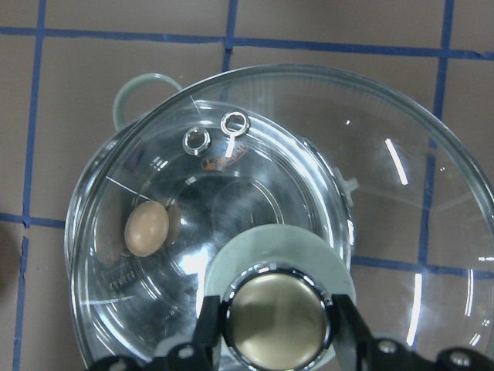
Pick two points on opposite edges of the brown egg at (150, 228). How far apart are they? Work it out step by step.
Actual span ≈ 3.0 cm
Edge pixels: (125, 228), (167, 228)
Span in the image = 167 − 125 = 42 px
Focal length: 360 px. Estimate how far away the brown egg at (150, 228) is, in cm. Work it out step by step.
Distance = focal length × actual span ÷ span in the image = 360 × 3.0 ÷ 42 = 25.7 cm
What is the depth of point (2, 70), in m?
0.454
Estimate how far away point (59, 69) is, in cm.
44.5
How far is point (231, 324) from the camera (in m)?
0.143
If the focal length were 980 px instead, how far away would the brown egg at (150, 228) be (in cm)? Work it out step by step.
Distance = focal length × actual span ÷ span in the image = 980 × 3.0 ÷ 42 = 70.0 cm
